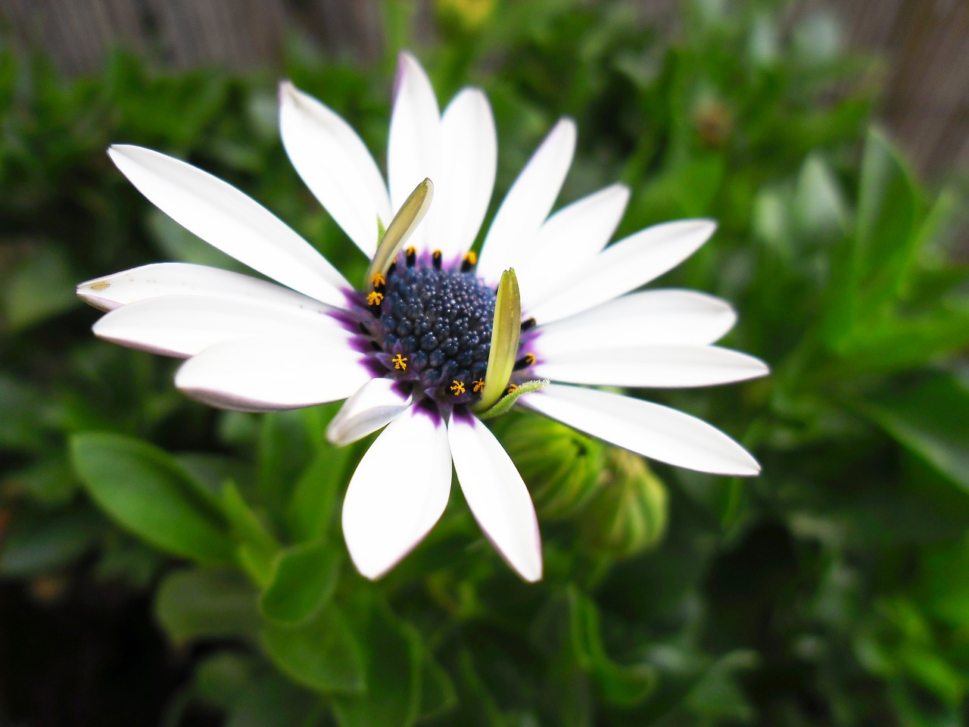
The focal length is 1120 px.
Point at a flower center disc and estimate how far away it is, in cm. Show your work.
Pixel: (432, 332)
Opposite edges: (395, 263), (467, 404)
Span in pixels = sqrt((467 - 395)^2 + (404 - 263)^2) = 158 px
Physical span ≈ 1.5 cm
Distance from the camera = focal length * physical span / span in pixels = 1120 * 1.5 / 158 = 10.6 cm
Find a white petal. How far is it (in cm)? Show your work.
Pixel: (210, 325)
Opposite edges: (94, 325), (352, 335)
Span in pixels = sqrt((352 - 94)^2 + (335 - 325)^2) = 258 px
Physical span ≈ 2.1 cm
Distance from the camera = focal length * physical span / span in pixels = 1120 * 2.1 / 258 = 9.1 cm
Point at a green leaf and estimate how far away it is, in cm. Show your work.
Pixel: (885, 218)
Opposite edges: (883, 133), (883, 297)
Span in pixels = 297 - 133 = 164 px
Physical span ≈ 2.2 cm
Distance from the camera = focal length * physical span / span in pixels = 1120 * 2.2 / 164 = 15.0 cm
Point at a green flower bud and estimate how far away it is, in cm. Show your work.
Pixel: (554, 463)
Opposite edges: (515, 417), (587, 502)
Span in pixels = sqrt((587 - 515)^2 + (502 - 417)^2) = 111 px
Physical span ≈ 1.0 cm
Distance from the camera = focal length * physical span / span in pixels = 1120 * 1.0 / 111 = 10.1 cm
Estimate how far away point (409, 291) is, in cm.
11.1
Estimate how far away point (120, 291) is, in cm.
9.1
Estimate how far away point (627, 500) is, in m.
0.124
